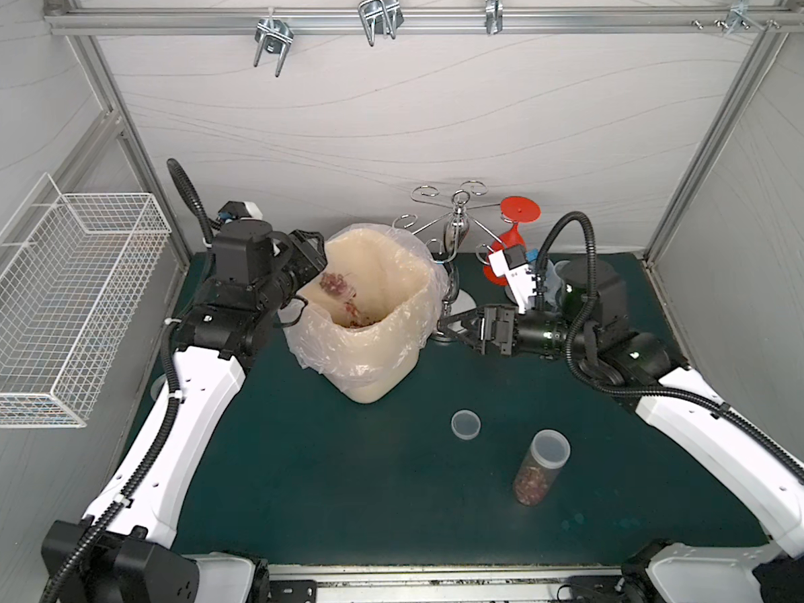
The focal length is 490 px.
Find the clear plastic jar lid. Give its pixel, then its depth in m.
(465, 425), 0.947 m
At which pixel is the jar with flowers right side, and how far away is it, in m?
(550, 449), 0.741 m
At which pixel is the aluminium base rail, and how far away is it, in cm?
(567, 602), 75.1 cm
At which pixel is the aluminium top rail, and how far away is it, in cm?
(368, 22), 77.7 cm
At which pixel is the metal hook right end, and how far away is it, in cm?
(739, 9), 78.0 cm
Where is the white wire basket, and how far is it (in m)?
(35, 333), 0.699 m
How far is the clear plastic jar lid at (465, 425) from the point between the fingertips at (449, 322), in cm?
32.8
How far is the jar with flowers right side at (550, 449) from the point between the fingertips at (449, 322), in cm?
25.2
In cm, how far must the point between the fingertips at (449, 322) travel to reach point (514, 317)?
10.7
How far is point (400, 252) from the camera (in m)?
0.849
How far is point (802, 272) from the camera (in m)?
0.819
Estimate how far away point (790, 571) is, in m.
0.425
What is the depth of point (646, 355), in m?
0.543
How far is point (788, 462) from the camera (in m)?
0.450
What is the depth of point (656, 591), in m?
0.644
